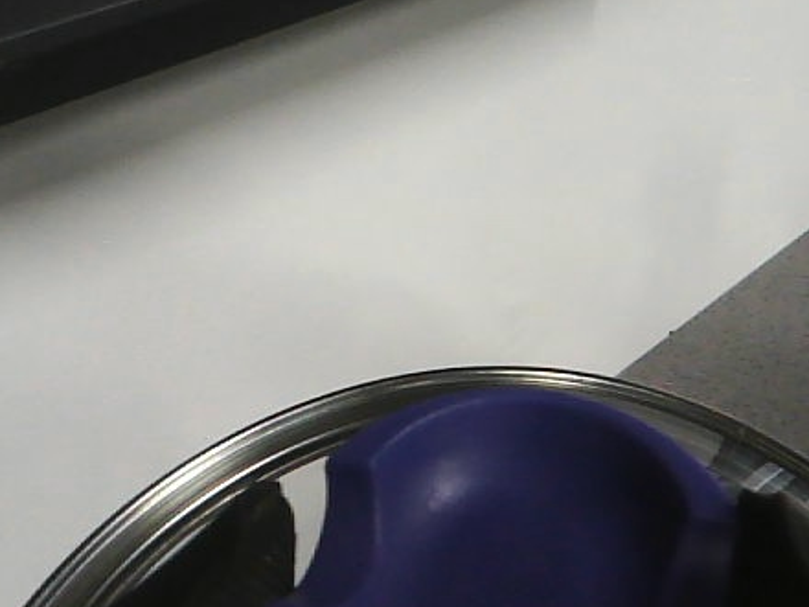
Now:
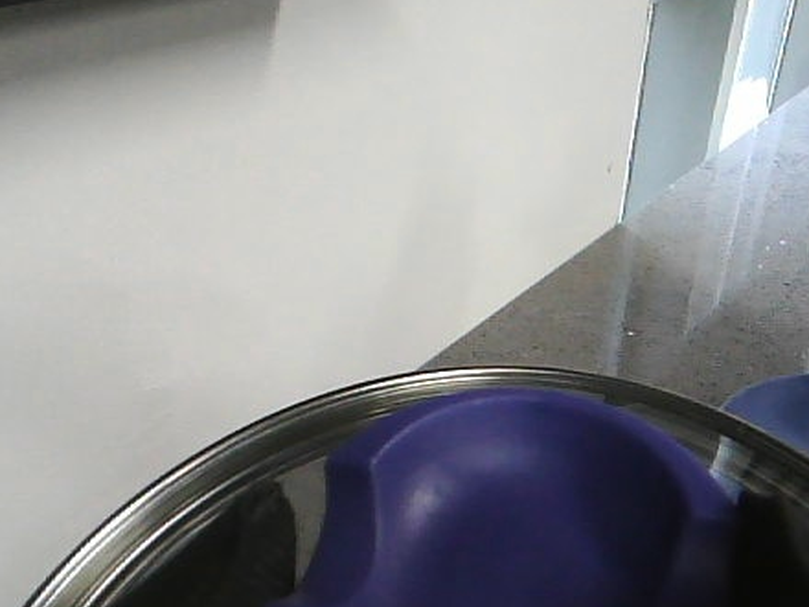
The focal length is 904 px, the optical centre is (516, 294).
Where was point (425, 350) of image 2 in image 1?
[733, 274]
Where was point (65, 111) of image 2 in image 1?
[450, 70]
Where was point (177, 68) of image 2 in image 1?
[530, 24]
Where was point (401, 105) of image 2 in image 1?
[712, 37]
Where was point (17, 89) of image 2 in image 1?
[418, 55]
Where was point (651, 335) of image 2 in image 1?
out of view
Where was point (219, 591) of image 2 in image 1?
on the gripper
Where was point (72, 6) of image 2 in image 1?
out of view
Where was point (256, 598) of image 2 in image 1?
on the gripper
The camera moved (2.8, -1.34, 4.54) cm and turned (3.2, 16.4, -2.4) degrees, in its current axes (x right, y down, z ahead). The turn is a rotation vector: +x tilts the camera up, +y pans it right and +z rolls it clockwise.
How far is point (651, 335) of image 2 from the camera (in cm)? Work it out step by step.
Match in image 1: out of view, so can't triangulate
Depth ≈ 67.8 cm
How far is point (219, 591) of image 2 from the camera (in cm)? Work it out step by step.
Match in image 1: it moves with the camera, so can't triangulate
Depth ≈ 8.8 cm
